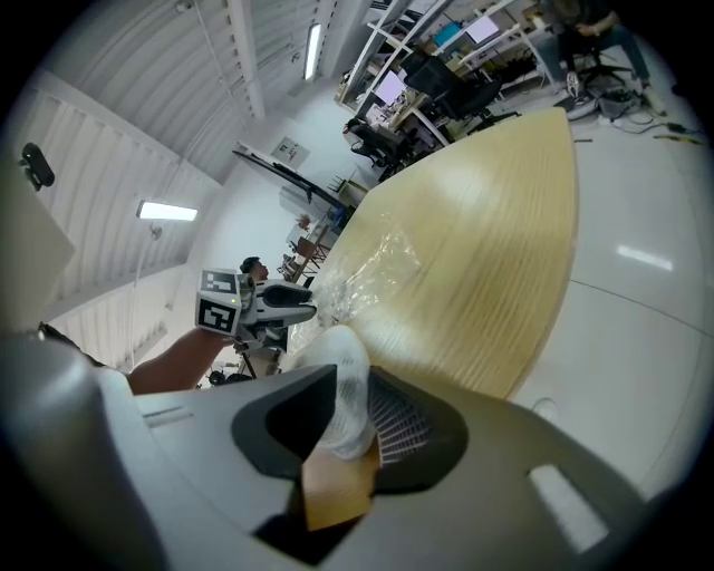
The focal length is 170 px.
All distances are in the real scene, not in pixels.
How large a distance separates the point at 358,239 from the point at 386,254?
0.17 meters

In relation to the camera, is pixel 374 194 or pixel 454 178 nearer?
pixel 454 178

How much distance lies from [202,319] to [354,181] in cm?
354.0

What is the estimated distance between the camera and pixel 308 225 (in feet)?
7.69

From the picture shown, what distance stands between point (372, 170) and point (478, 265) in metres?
3.80

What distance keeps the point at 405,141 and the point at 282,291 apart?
8.344 ft

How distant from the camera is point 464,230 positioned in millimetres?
147

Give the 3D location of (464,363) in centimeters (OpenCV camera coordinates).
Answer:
(7.2, 5.3, 9.5)

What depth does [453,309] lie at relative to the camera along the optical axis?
0.403 ft

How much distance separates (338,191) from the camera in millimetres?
2789

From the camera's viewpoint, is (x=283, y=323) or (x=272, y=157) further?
(x=272, y=157)

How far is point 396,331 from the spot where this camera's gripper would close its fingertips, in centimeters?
7.4

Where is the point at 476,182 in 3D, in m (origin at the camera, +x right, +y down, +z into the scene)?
(0.141, -0.119, 0.155)

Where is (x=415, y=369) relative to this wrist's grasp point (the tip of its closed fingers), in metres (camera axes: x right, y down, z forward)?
(0.055, 0.017, 0.018)

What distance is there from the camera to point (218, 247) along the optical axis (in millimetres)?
2704

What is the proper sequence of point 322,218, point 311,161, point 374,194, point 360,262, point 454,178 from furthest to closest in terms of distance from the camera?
point 311,161 → point 322,218 → point 374,194 → point 360,262 → point 454,178

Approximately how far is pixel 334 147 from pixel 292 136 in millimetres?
833

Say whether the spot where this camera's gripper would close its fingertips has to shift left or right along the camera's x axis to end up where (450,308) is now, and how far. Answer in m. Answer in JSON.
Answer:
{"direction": "right", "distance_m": 0.083}

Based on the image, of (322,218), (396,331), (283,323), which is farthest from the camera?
(322,218)

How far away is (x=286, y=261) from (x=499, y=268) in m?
1.57

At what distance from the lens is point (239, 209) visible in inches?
105.66

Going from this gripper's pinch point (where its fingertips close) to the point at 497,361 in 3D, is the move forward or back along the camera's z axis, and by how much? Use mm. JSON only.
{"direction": "back", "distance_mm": 28}

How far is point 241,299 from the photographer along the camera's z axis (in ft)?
0.75

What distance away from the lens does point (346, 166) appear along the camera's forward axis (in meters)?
2.93

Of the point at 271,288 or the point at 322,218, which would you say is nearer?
the point at 271,288

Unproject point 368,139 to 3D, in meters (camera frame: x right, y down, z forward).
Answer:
(0.165, -1.935, 1.861)

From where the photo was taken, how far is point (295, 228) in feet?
7.57
